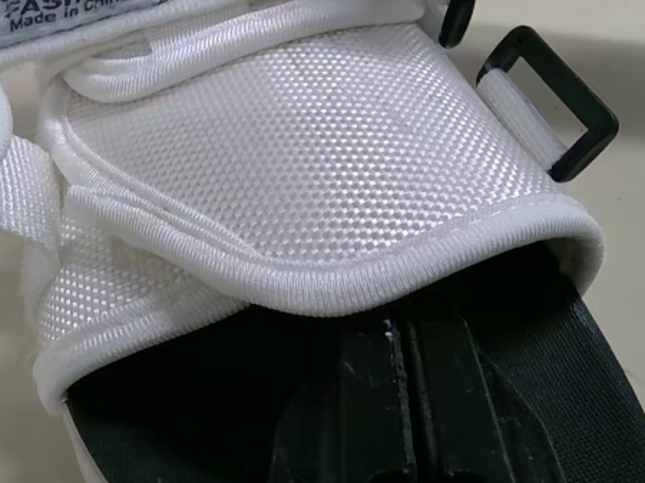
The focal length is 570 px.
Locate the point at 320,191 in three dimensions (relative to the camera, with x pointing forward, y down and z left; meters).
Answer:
(0.084, -0.007, 0.000)

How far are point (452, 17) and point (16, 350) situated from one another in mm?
117

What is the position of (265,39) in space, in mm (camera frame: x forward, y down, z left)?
(107, -38, 11)

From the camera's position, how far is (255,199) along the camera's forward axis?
0.086 meters

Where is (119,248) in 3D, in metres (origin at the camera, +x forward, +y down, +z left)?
(0.097, 0.001, 0.035)

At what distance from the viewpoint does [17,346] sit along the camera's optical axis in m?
0.124

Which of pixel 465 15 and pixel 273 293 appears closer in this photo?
pixel 273 293

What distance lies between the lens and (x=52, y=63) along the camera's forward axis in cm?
11.8

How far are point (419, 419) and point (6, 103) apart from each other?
3.43 inches

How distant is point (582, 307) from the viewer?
0.101 meters

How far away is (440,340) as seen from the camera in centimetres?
6.9

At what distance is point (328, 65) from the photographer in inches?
4.11

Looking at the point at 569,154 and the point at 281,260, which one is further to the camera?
the point at 569,154

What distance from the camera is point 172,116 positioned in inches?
4.12

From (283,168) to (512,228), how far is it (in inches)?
1.40

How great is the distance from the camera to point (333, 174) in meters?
0.086

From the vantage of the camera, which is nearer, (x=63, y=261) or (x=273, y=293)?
(x=273, y=293)

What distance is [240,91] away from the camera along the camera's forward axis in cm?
10.3

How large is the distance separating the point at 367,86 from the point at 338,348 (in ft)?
0.169

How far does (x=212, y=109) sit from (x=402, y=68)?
0.117 ft

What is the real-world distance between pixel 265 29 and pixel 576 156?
0.062m
